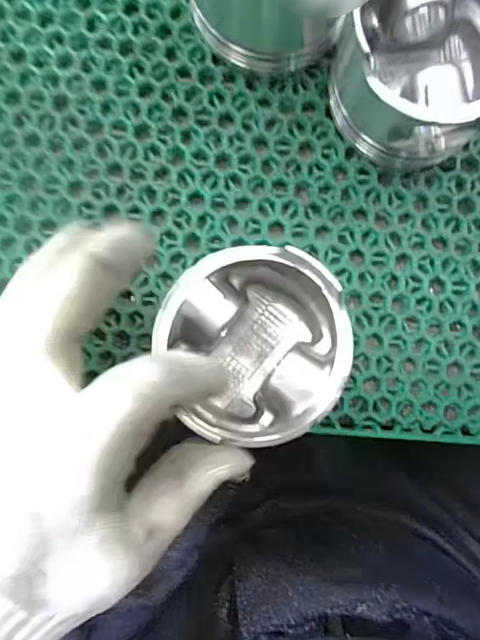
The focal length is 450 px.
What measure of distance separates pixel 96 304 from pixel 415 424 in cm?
16.2

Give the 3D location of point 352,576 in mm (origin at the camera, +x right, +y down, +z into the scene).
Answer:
(77, 175, 292)

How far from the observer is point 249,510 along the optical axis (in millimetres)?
369

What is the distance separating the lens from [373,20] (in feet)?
0.723

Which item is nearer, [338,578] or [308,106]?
[308,106]

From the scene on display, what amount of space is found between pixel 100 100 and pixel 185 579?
31.5cm

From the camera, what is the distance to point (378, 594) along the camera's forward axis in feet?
0.907

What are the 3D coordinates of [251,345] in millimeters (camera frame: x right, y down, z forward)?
(6, 13, 216)

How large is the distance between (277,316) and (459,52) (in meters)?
0.155

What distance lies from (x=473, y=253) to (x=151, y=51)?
0.191 meters

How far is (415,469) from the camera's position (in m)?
0.433

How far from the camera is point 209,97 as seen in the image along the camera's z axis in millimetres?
239

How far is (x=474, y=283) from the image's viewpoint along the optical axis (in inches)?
8.95

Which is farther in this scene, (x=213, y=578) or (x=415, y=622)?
(x=213, y=578)

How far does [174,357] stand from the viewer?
0.150 m

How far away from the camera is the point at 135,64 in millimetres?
241

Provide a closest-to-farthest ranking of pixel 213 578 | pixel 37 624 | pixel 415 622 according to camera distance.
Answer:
pixel 37 624 < pixel 415 622 < pixel 213 578

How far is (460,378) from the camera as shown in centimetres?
22.3

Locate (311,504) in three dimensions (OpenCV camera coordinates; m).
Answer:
(0.062, 0.160, 0.375)

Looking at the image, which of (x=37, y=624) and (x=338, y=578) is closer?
(x=37, y=624)

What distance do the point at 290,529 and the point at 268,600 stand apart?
2.75 inches

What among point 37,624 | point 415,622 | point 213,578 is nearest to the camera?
point 37,624

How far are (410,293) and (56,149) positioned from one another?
0.624 feet
